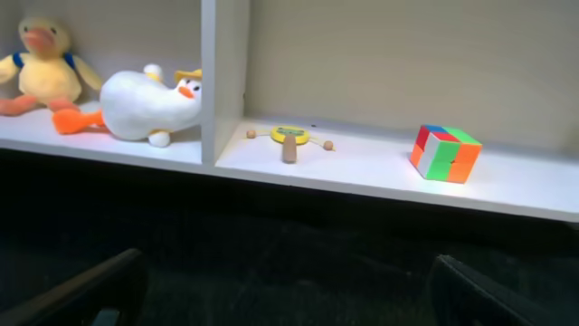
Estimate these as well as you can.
<question>In tool terms, how much left/right and up/down until the tool tip points at the yellow plush duck at <41, 67>? (in millimetres) A rough figure will do. Leave out the unit. Positive means left and up.</question>
<answer>320, 7</answer>
<question>In this image, is the white plush duck at <149, 104> less than 100 millimetres from the tips of the fingers? Return a boolean.</question>
<answer>false</answer>
<question>Tell me the gap between the fingertips and the colour cube. (in millimetres) A rough figure will do. Leave out the unit.</question>
<answer>285</answer>
<question>Suppose you drive the end effector forward by 100 millimetres. Would you still come up short of the small wooden toy? Return a boolean.</question>
<answer>true</answer>
<question>With a tolerance of 49 millimetres, is the gripper pointed at the small wooden toy? Return a boolean.</question>
<answer>false</answer>
